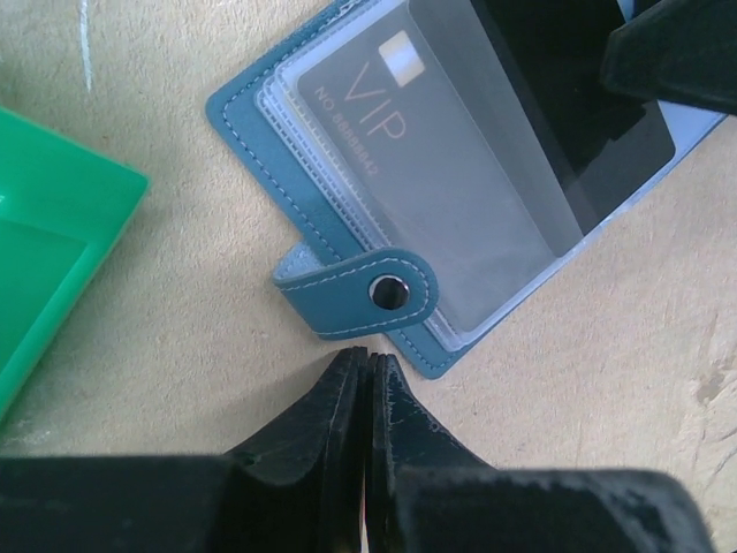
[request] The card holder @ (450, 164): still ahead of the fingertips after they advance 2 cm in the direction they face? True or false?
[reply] True
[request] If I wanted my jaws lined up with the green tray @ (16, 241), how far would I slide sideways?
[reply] Left 5.4 cm
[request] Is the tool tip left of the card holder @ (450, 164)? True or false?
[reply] True
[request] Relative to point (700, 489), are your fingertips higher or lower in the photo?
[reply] Higher
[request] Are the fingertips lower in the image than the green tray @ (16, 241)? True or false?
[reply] True
